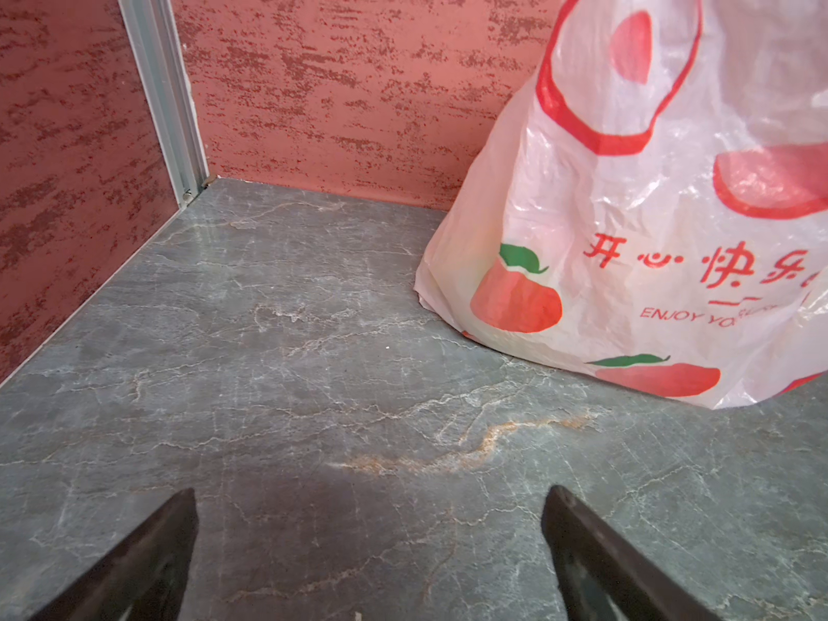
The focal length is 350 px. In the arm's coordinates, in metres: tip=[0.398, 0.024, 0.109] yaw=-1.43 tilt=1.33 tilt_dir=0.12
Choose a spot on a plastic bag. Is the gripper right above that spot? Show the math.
Plastic bag: at (648, 251)
Going straight down, the gripper lands at: (351, 599)
Gap right in the picture ≈ 0.113 m
Gap up in the picture ≈ 0.085 m
Picture right, in the arm's axes = (cos(yaw), sin(yaw)) = (cos(-1.43), sin(-1.43)) = (0.140, -0.990)
Picture up, in the arm's axes = (-sin(yaw), cos(yaw)) = (0.990, 0.140)
Move = gap right × picture right + gap up × picture up = 0.113 × (0.140, -0.990) + 0.085 × (0.990, 0.140) = (0.100, -0.100) m
New position = tip + move = (0.398, 0.024) + (0.100, -0.100) = (0.498, -0.076) m
Distance to move = √(0.100² + (-0.100)²) = 0.141 m
Lined up (within 0.02 m)? 0.141 ≥ 0.02, so no
